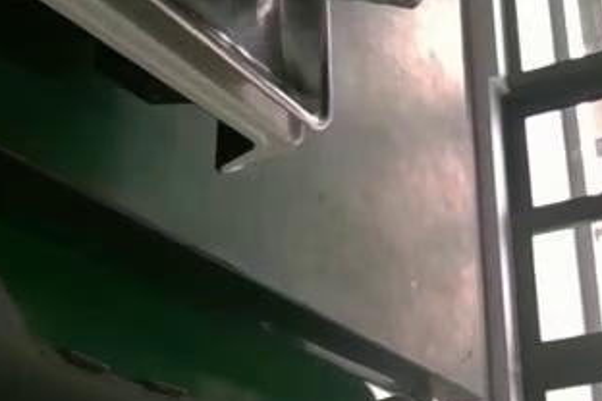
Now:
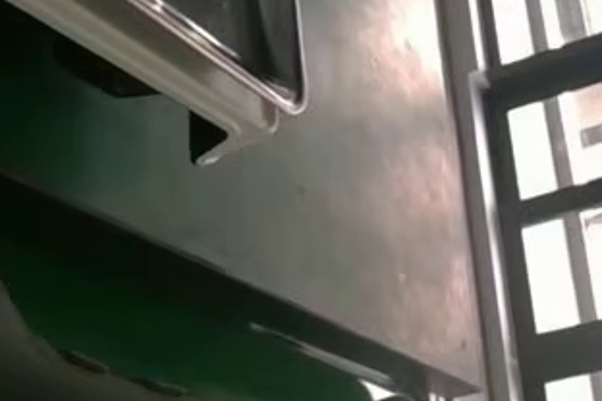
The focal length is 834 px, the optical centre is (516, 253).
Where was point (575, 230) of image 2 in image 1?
[586, 240]
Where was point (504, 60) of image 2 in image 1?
[525, 67]
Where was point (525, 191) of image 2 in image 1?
[538, 199]
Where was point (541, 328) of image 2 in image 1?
[545, 337]
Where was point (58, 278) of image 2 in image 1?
[82, 272]
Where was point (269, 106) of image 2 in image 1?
[295, 121]
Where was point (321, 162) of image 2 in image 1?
[341, 169]
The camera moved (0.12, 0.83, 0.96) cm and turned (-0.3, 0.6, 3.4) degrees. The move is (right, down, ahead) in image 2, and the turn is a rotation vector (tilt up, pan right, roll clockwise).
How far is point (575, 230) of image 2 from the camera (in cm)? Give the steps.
In image 1: (586, 240)
Lens distortion: small
With the camera's turn undone = (586, 240) rotated by (0.3, -0.6, -3.4) degrees = (576, 232)
Shift in y = 232 - 230 = 2 px, too small to triangulate
Depth ≈ 313.1 cm
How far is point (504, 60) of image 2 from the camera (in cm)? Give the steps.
In image 1: (525, 67)
Lens distortion: small
With the camera's turn undone = (525, 67) rotated by (0.3, -0.6, -3.4) degrees = (505, 62)
Shift in y = 62 - 60 = 2 px, too small to triangulate
Depth ≈ 333.0 cm
